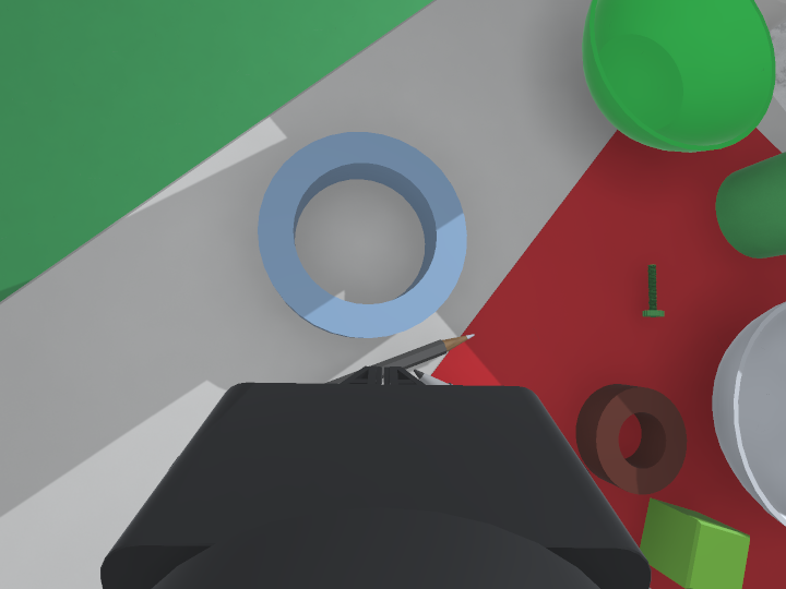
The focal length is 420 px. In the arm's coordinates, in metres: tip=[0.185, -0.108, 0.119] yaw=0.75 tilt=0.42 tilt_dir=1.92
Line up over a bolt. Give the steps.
Bolt: at (652, 295)
Going straight down, the gripper lands at: (357, 360)
Gap right in the image ~ 0.188 m
Gap up in the image ~ 0.042 m
Image right, in the arm's axes = (cos(yaw), sin(yaw)) = (cos(0.75), sin(0.75)) = (0.732, 0.682)
Image up, in the arm's axes = (-sin(yaw), cos(yaw)) = (-0.682, 0.732)
Move = gap right * image right + gap up * image up = 0.188 * (0.732, 0.682) + 0.042 * (-0.682, 0.732) = (0.109, 0.159) m
New position = tip + move = (0.185, -0.108) + (0.109, 0.159) = (0.294, 0.051) m
Distance to move = sqrt(0.109**2 + 0.159**2) = 0.193 m
Lined up already (within 0.02 m)? 0.193 >= 0.02, so no
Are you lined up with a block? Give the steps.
Block: at (693, 548)
Going straight down, the gripper lands at: (357, 360)
Gap right in the image ~ 0.180 m
Gap up in the image ~ -0.098 m
Image right, in the arm's axes = (cos(yaw), sin(yaw)) = (cos(0.75), sin(0.75)) = (0.732, 0.682)
Image up, in the arm's axes = (-sin(yaw), cos(yaw)) = (-0.682, 0.732)
Move = gap right * image right + gap up * image up = 0.180 * (0.732, 0.682) + (-0.098) * (-0.682, 0.732) = (0.199, 0.051) m
New position = tip + move = (0.185, -0.108) + (0.199, 0.051) = (0.384, -0.057) m
Distance to move = sqrt(0.199**2 + 0.051**2) = 0.205 m
Lined up (within 0.02 m)? 0.205 >= 0.02, so no
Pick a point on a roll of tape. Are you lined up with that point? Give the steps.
Roll of tape: at (388, 171)
Going straight down, the gripper lands at: (357, 360)
Gap right in the image ~ 0.013 m
Gap up in the image ~ 0.104 m
Image right, in the arm's axes = (cos(yaw), sin(yaw)) = (cos(0.75), sin(0.75)) = (0.732, 0.682)
Image up, in the arm's axes = (-sin(yaw), cos(yaw)) = (-0.682, 0.732)
Move = gap right * image right + gap up * image up = 0.013 * (0.732, 0.682) + 0.104 * (-0.682, 0.732) = (-0.061, 0.085) m
New position = tip + move = (0.185, -0.108) + (-0.061, 0.085) = (0.124, -0.023) m
Distance to move = sqrt((-0.061)**2 + 0.085**2) = 0.105 m
Lined up (within 0.02 m)? 0.105 >= 0.02, so no
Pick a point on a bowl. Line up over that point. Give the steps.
Bowl: at (679, 70)
Going straight down, the gripper lands at: (357, 360)
Gap right in the image ~ 0.222 m
Gap up in the image ~ 0.202 m
Image right, in the arm's axes = (cos(yaw), sin(yaw)) = (cos(0.75), sin(0.75)) = (0.732, 0.682)
Image up, in the arm's axes = (-sin(yaw), cos(yaw)) = (-0.682, 0.732)
Move = gap right * image right + gap up * image up = 0.222 * (0.732, 0.682) + 0.202 * (-0.682, 0.732) = (0.025, 0.299) m
New position = tip + move = (0.185, -0.108) + (0.025, 0.299) = (0.210, 0.191) m
Distance to move = sqrt(0.025**2 + 0.299**2) = 0.300 m
Lined up already (within 0.02 m)? 0.300 >= 0.02, so no
